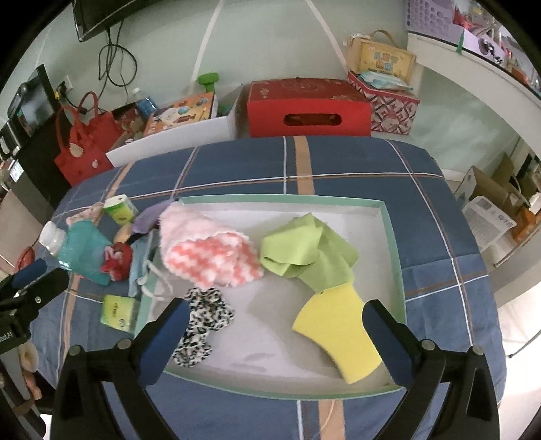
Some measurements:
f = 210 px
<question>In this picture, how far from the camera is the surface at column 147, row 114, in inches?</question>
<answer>22.7in</answer>
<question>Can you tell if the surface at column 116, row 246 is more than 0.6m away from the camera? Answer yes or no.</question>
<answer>no</answer>
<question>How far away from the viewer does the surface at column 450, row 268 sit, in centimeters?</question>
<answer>21.1cm</answer>
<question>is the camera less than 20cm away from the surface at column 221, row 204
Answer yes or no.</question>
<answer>no</answer>
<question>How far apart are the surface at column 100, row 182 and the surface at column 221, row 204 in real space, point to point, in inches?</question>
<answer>17.3in</answer>
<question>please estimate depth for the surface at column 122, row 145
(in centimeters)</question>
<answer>46.9cm</answer>
